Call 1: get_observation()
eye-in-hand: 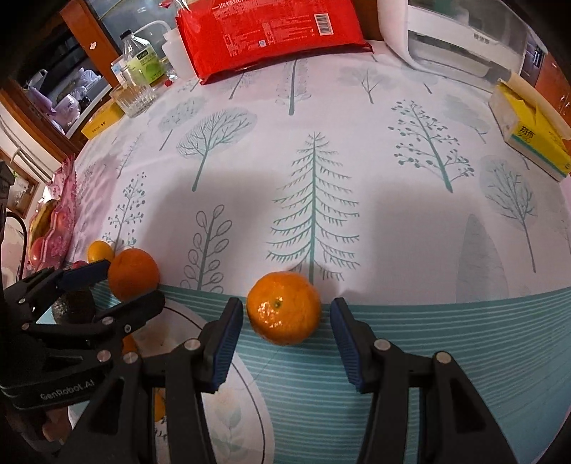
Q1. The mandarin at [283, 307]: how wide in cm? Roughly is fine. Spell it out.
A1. Four centimetres

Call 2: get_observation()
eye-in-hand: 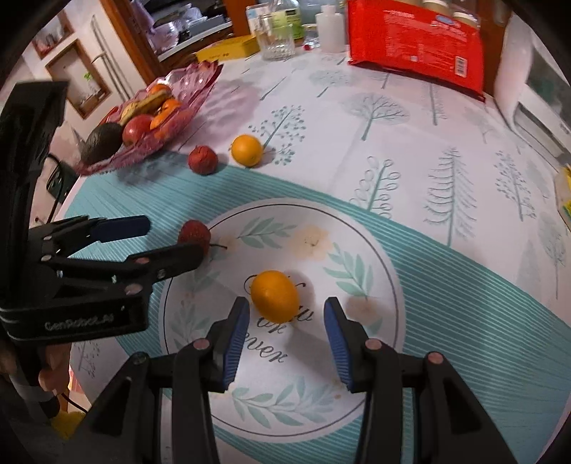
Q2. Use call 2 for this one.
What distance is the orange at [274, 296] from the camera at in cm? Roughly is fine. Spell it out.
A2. Fourteen centimetres

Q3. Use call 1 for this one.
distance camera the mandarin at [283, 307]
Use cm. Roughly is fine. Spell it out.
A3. Ten centimetres

